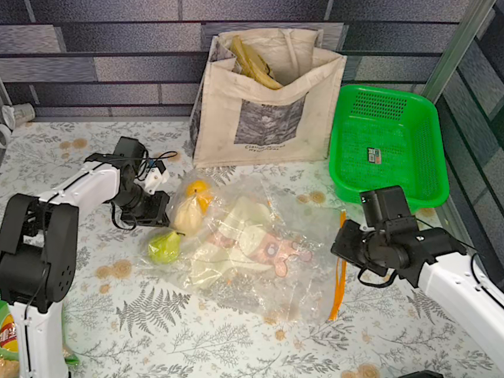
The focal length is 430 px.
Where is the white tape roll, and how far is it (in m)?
(13, 115), 1.172 m
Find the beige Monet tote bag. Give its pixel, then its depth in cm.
(235, 119), 99.5 cm
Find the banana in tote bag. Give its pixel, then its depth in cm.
(252, 63), 96.5 cm
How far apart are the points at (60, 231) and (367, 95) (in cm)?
96.4
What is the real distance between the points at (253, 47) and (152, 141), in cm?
36.9
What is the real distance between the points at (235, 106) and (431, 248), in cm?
51.3
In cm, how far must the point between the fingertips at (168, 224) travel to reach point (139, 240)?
8.3
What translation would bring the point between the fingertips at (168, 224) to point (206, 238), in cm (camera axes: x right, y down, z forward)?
8.8, 3.0, -1.9
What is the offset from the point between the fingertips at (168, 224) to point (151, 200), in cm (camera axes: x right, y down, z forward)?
-3.0, -6.2, -8.2
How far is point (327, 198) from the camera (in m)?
1.06
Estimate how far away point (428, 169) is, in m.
1.05
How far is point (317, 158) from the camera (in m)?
1.13
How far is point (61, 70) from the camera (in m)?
1.15
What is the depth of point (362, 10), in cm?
102.0
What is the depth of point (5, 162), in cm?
114.0
